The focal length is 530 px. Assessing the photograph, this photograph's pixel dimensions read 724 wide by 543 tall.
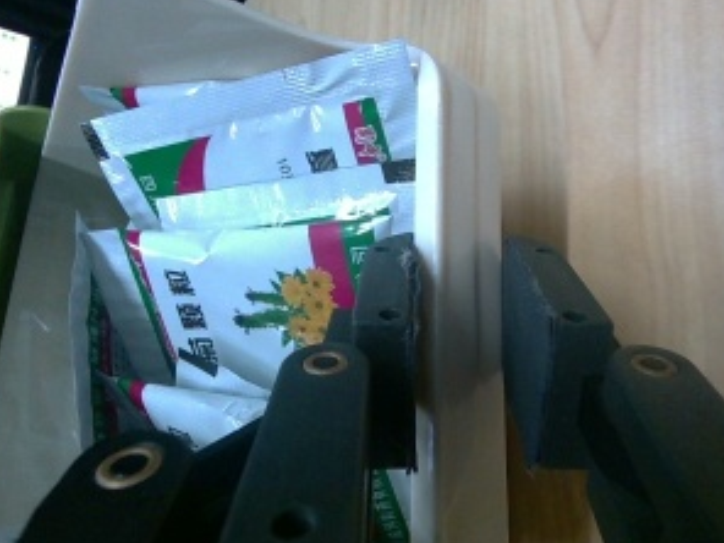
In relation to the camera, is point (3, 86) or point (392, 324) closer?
point (392, 324)

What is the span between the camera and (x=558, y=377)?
0.239 ft

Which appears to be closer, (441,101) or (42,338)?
(441,101)

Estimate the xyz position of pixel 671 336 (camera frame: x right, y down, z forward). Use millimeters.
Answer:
(67, 14, 109)

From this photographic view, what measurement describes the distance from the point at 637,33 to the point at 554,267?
0.080 m

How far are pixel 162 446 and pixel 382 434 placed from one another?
0.100 feet

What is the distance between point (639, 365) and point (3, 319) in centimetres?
17.6

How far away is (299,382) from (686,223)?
0.301ft

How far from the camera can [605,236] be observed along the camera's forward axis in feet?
0.416

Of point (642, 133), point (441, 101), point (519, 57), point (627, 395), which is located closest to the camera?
point (627, 395)

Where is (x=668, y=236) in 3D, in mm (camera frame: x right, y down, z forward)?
(68, -8, 112)

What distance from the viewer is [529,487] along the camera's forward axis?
0.423ft

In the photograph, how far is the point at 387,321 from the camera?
74mm

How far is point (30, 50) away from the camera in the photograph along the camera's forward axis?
131.3cm

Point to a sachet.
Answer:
[258,294]

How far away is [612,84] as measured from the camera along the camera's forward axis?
0.130 meters

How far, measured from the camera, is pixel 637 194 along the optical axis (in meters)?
0.120

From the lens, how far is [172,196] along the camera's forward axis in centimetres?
15.2
